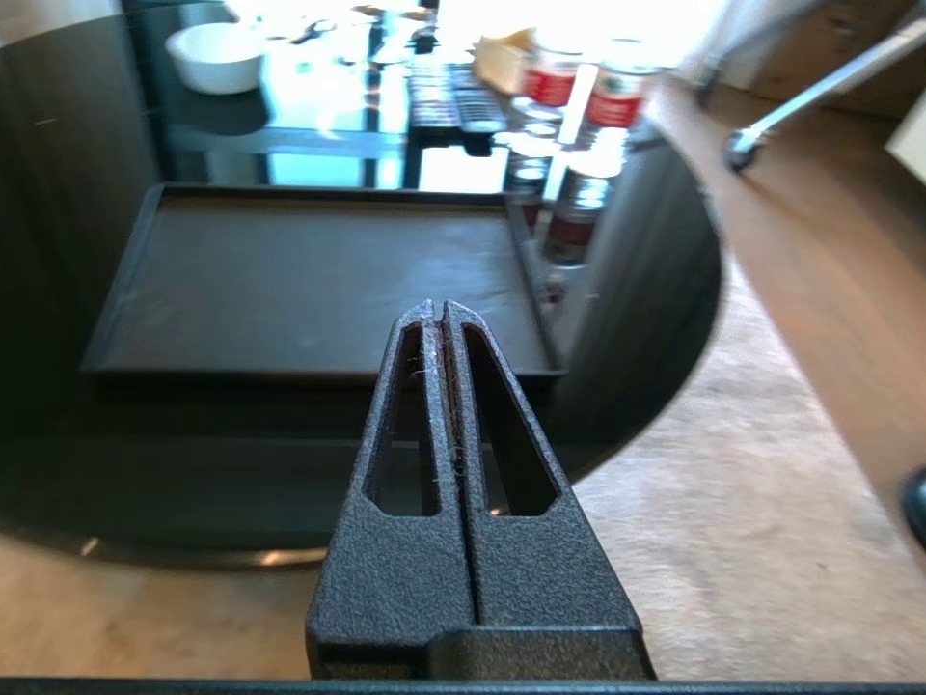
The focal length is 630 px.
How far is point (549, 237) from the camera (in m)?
0.635
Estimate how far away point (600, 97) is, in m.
0.636
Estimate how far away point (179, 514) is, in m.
0.406
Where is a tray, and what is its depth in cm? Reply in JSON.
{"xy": [270, 278], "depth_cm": 56.4}
